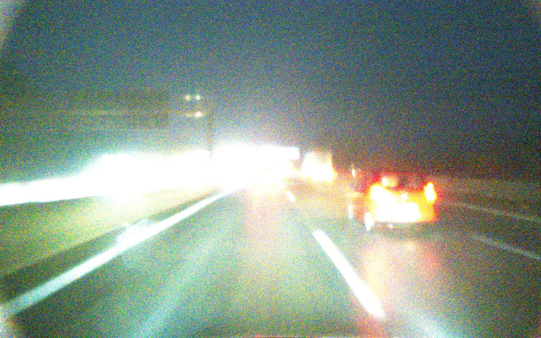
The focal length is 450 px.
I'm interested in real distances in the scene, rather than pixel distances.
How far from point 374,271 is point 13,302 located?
15.7ft

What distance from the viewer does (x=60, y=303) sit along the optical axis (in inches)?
206

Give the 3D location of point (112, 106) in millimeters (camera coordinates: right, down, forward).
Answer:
(-14374, -5053, 40364)

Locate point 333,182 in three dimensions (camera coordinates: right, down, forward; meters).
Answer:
(8.20, 2.14, 63.38)

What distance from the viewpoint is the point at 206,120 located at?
129ft

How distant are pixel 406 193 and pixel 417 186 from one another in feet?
1.00

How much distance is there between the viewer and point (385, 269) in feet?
23.4

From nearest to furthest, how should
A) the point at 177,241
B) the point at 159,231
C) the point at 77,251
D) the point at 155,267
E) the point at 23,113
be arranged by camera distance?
the point at 155,267 → the point at 77,251 → the point at 177,241 → the point at 159,231 → the point at 23,113

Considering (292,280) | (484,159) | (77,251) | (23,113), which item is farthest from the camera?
(23,113)

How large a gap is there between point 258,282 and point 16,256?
365 centimetres

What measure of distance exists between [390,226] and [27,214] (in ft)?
22.2

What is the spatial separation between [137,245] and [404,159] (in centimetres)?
571

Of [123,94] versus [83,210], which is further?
[123,94]

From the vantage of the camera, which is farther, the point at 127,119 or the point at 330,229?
the point at 127,119

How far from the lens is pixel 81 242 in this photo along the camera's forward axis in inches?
348

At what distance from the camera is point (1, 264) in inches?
250

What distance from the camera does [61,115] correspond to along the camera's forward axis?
3922 centimetres

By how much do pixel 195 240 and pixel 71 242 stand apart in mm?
2429

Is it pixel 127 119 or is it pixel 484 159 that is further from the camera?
pixel 127 119

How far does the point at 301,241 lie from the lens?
9572mm

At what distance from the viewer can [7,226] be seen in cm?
681

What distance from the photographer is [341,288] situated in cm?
593

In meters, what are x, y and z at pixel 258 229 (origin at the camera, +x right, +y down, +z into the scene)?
(-0.40, 1.50, 11.34)
